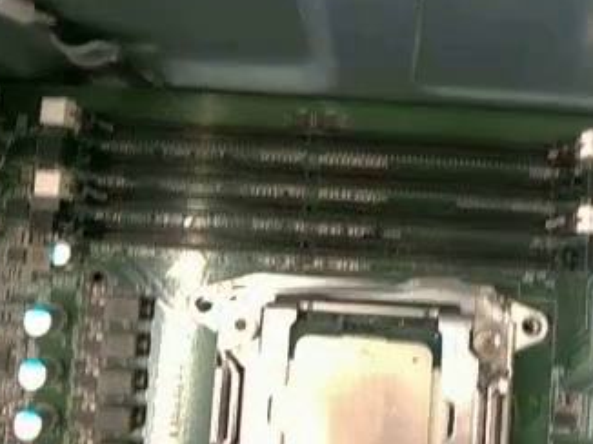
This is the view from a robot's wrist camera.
Query: Which one is more distant from the lens: the surface at x=521, y=15 or the cpu cover @ x=475, y=401?
Result: the cpu cover @ x=475, y=401
Query: Tell me how far into the scene the surface at x=224, y=252 sits, measured from the camera. Answer in centimeters.
Result: 21.3 cm
Query: What's the distance to the surface at x=266, y=439 from the camera position in centimeters?
Result: 19.7 cm
Query: Find the real distance, not the image one, between the surface at x=264, y=361 and the cpu cover @ x=475, y=401. Answer in centimeters.
Result: 5.9 cm
